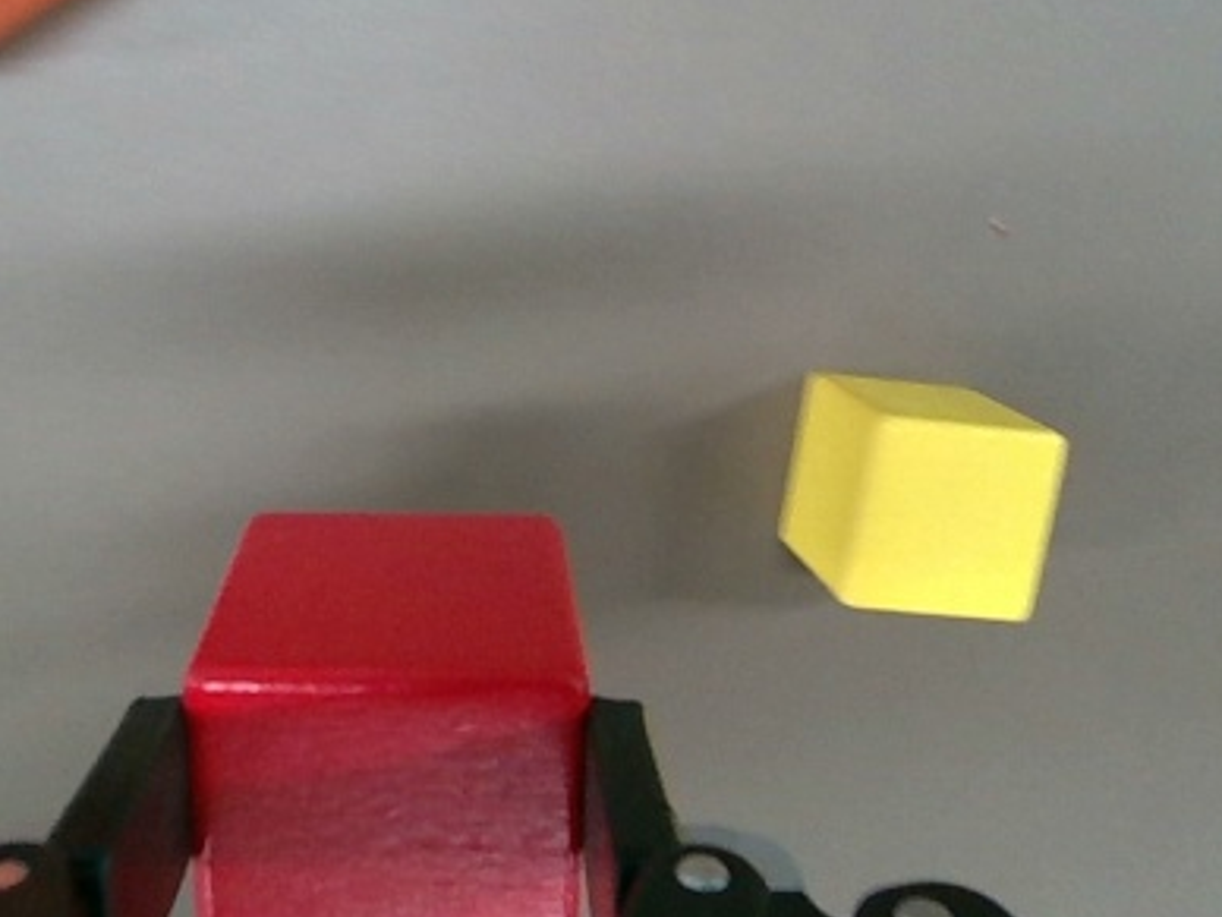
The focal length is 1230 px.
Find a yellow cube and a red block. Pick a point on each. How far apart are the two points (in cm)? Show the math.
Yellow cube: at (924, 486), depth ≈ 28.5 cm
Red block: at (392, 682), depth ≈ 15.0 cm
Gap across the image ≈ 11.7 cm
Depth gap = 28.5 - 15.0 = 13.5 cm
Straight-line distance = √(gap across the image² + depth gap²) = √(11.7² + 13.5²) = 17.9 cm
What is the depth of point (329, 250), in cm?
31.4
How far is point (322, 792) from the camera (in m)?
0.152
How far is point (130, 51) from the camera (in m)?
0.299
